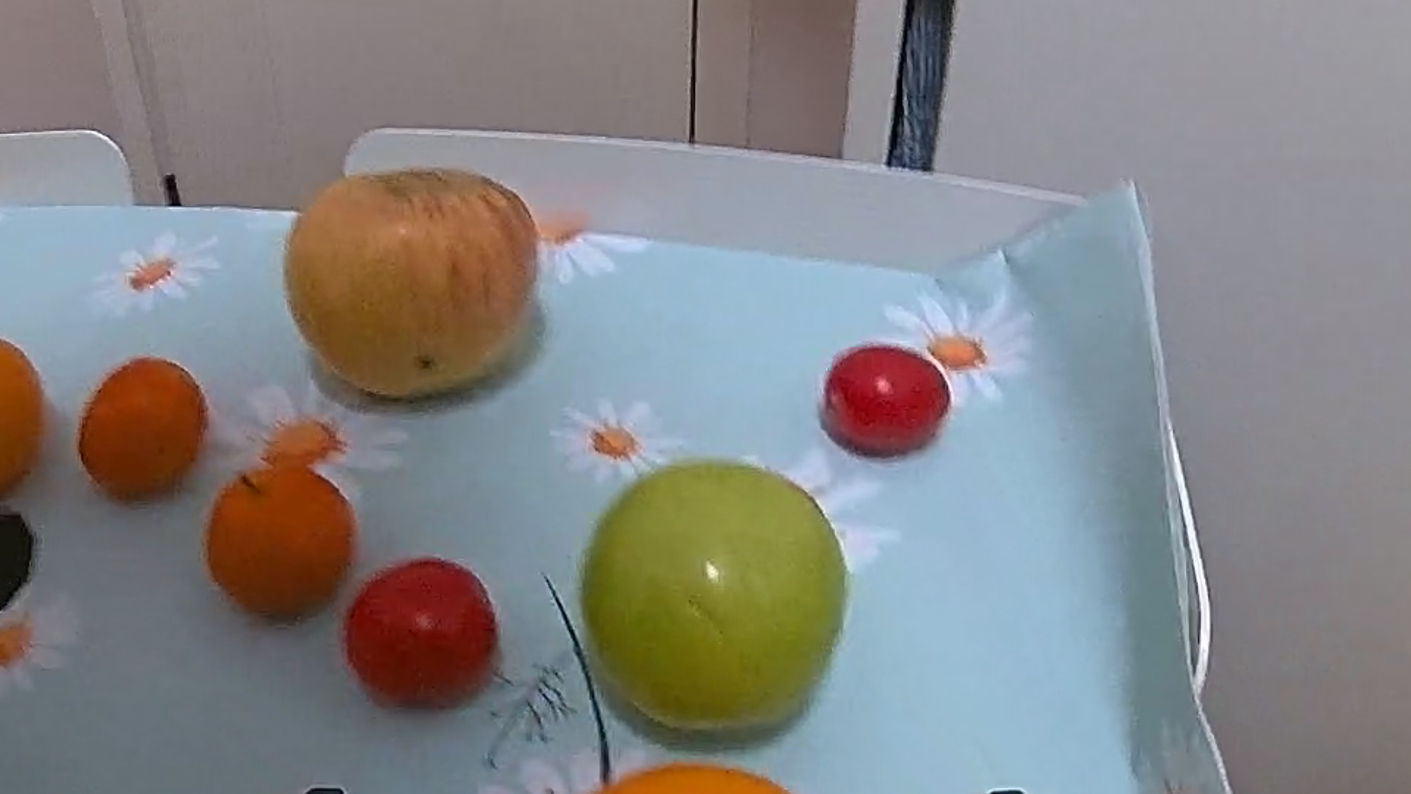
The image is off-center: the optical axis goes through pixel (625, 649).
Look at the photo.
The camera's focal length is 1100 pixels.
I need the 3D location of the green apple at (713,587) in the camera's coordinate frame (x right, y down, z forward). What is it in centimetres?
[1.1, 0.8, 20.7]
